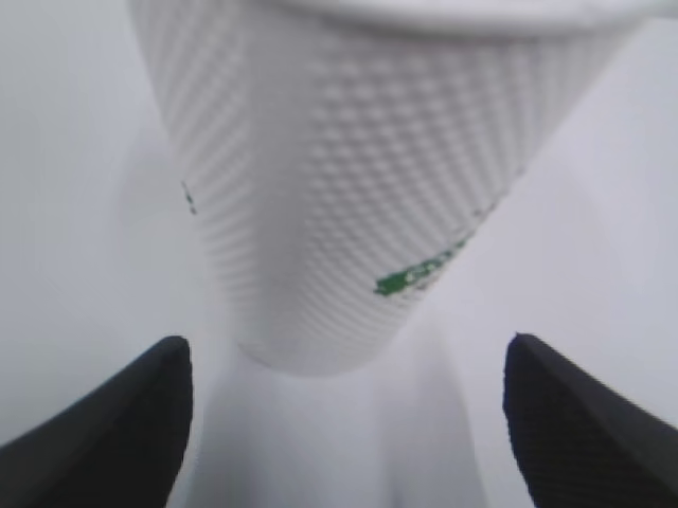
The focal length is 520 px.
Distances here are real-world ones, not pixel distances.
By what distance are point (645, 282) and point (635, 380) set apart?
1.56 inches

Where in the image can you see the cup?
(360,179)

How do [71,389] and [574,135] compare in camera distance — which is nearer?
[71,389]

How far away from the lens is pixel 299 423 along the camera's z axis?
12.9 centimetres

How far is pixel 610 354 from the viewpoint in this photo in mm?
154

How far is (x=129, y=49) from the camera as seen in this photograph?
218 millimetres

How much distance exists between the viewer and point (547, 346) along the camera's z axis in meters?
0.11

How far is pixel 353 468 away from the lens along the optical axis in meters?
0.12

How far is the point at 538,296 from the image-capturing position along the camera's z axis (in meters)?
0.16

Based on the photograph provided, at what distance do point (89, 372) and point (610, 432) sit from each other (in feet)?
0.38

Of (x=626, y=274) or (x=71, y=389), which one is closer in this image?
(x=71, y=389)

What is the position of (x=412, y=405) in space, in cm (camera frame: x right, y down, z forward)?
(1.9, 4.4, 13.6)

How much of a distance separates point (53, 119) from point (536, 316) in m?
0.17

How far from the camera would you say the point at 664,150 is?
22.3 cm

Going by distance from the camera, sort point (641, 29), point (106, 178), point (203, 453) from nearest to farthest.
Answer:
point (203, 453)
point (106, 178)
point (641, 29)

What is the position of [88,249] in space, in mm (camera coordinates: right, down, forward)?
(-73, 4, 152)

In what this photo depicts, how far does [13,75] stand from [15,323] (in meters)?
0.11

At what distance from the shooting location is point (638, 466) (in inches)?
2.77
